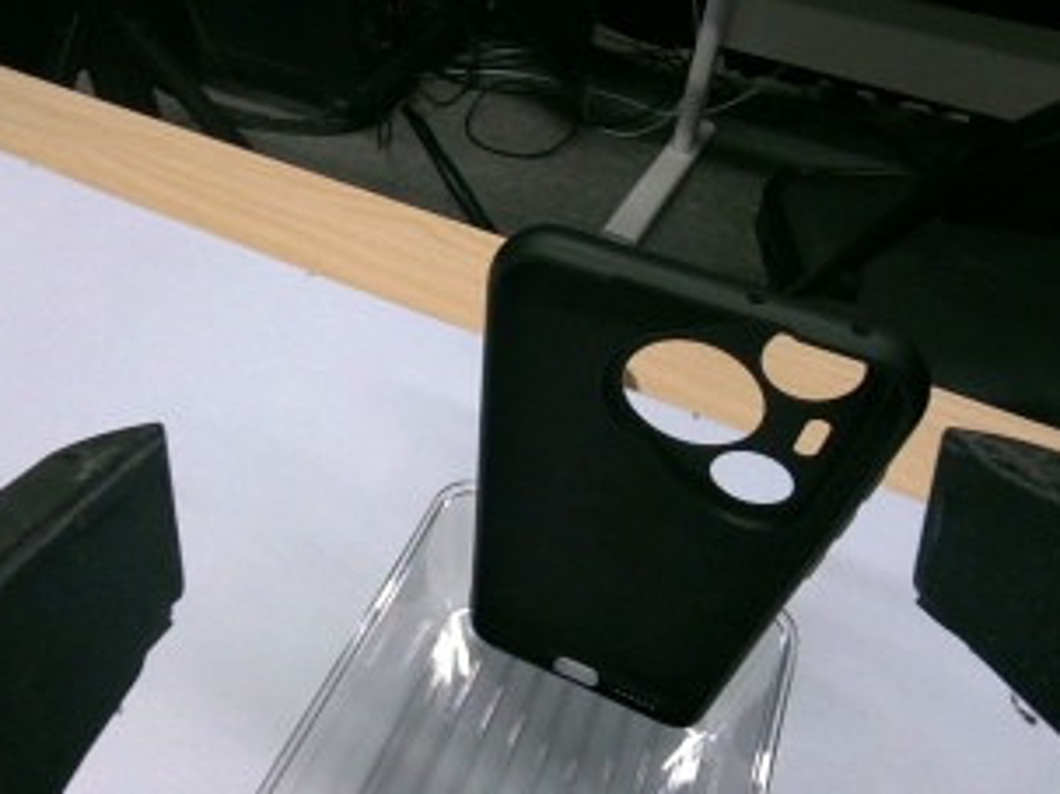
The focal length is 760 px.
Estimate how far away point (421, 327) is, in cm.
36.0
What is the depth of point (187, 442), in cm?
31.4
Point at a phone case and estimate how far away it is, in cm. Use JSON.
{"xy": [641, 564], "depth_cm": 19.0}
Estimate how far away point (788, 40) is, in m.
1.403
